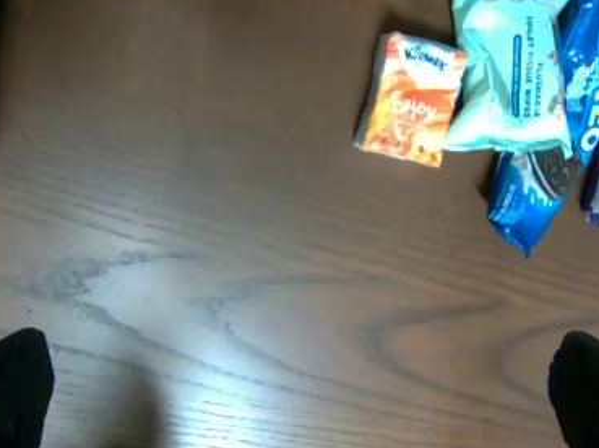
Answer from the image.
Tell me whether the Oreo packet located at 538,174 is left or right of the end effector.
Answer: The Oreo packet located at 538,174? right.
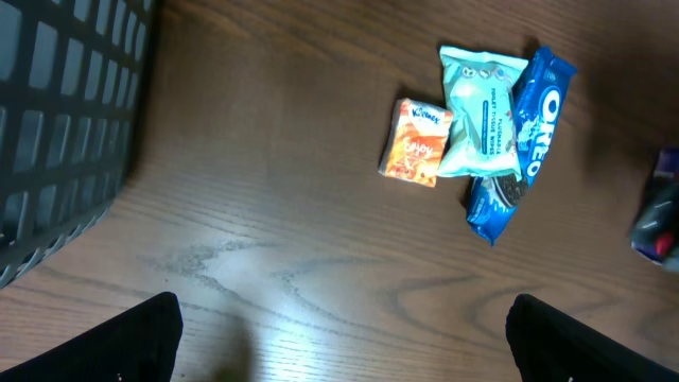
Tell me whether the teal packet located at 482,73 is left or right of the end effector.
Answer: The teal packet located at 482,73? right.
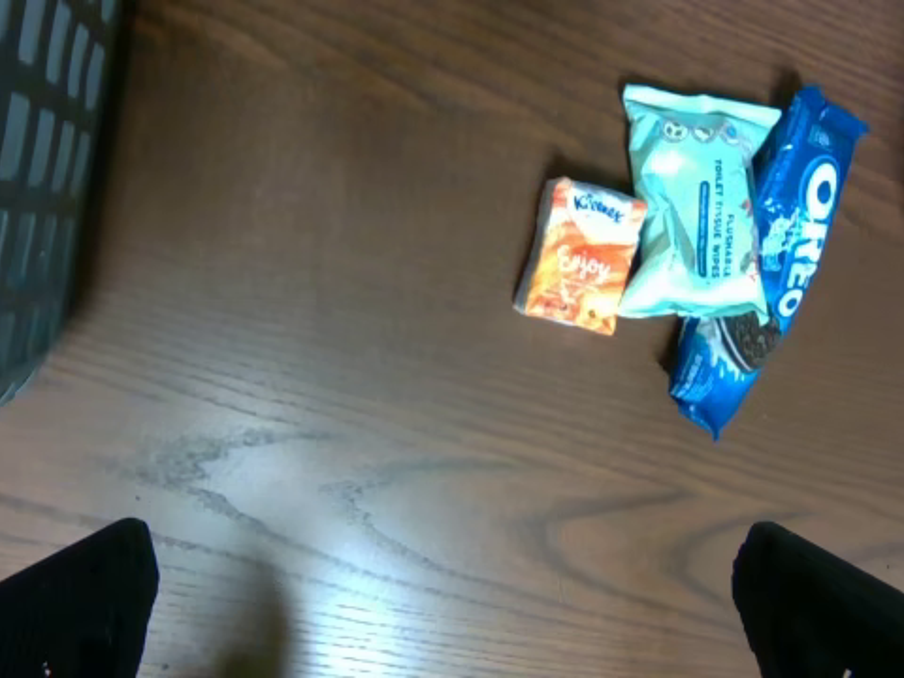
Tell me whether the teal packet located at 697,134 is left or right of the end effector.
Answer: The teal packet located at 697,134? right.
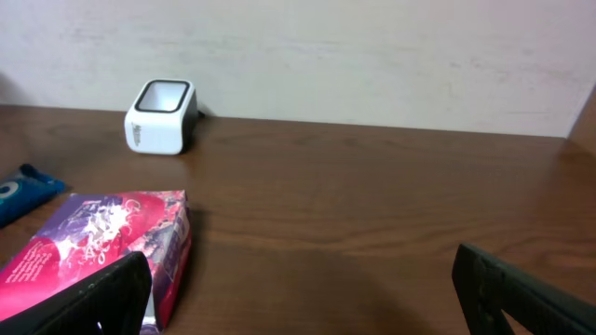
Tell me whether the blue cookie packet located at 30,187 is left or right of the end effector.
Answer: The blue cookie packet located at 30,187? left.
